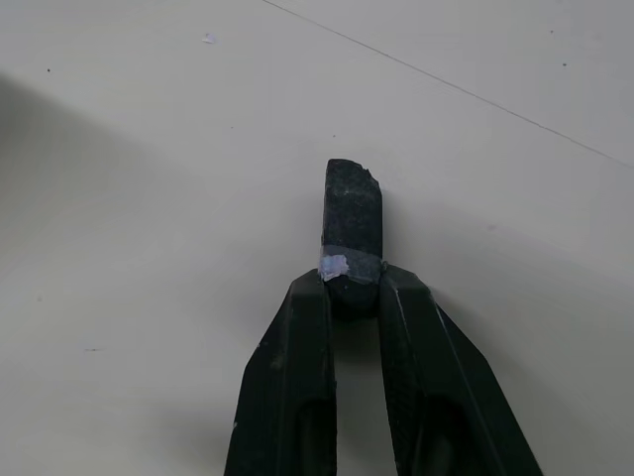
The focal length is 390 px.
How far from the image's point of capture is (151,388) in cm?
9.3

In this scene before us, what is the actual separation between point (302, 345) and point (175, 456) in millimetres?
47

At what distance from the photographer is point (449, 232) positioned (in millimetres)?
112

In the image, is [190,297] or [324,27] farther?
[324,27]

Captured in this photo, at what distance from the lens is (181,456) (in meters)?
0.087

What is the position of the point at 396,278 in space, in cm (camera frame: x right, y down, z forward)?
(1.8, 0.9, 8.6)

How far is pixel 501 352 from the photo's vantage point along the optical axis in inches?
3.87

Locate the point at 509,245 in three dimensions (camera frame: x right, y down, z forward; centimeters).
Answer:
(5.6, 0.2, 11.1)

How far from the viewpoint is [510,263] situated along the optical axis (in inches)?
4.29

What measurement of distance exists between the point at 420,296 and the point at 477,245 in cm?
4.3

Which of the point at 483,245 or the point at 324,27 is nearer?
the point at 483,245

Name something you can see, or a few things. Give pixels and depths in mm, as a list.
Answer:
- small dark block [352,233]: 93 mm

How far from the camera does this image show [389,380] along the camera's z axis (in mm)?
75

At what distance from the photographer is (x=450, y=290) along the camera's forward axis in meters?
0.105

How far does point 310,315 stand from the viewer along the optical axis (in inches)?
2.88

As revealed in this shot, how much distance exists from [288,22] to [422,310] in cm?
12.6

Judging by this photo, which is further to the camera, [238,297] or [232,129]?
[232,129]
